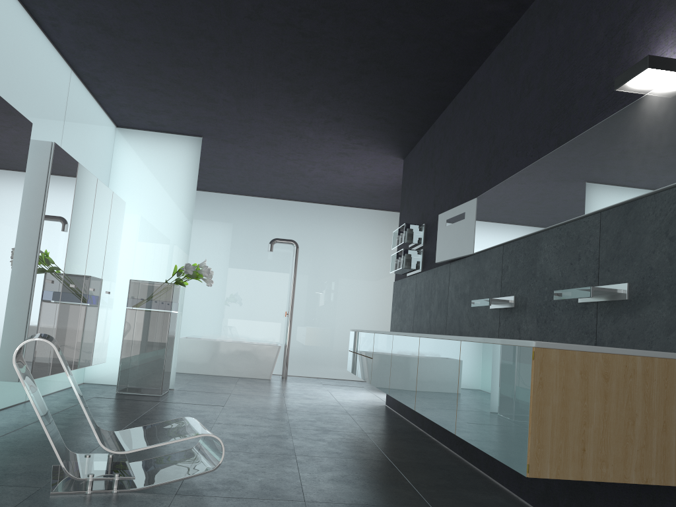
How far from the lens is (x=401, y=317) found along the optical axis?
8.19 m

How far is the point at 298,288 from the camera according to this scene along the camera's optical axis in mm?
12642

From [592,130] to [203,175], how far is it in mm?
8863

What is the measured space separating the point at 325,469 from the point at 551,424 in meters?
2.43

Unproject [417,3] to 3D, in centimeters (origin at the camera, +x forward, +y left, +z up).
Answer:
(484, -66, 217)

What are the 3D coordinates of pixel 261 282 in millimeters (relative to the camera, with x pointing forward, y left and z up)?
(12559, 1650, -342)

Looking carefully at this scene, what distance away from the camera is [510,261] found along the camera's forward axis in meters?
4.59

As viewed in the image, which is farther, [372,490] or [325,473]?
[325,473]

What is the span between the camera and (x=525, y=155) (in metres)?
4.55

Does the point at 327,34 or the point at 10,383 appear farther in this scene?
the point at 10,383

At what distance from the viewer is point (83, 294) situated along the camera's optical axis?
6.70 metres

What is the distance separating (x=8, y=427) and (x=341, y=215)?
8783 millimetres

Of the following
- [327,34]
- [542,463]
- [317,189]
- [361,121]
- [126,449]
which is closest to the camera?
[542,463]

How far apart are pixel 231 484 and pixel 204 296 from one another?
29.1 feet

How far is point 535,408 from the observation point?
242 centimetres

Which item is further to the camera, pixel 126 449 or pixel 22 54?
pixel 22 54

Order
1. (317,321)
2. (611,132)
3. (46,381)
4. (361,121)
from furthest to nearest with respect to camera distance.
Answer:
1. (317,321)
2. (361,121)
3. (46,381)
4. (611,132)

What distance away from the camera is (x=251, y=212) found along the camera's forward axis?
12.7m

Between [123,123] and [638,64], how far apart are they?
24.4 ft

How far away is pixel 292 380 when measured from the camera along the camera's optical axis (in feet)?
37.5

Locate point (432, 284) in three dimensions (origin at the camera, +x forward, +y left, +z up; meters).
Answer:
(6.76, -1.09, -0.21)

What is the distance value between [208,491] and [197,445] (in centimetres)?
65

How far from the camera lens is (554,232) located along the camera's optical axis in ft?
12.8
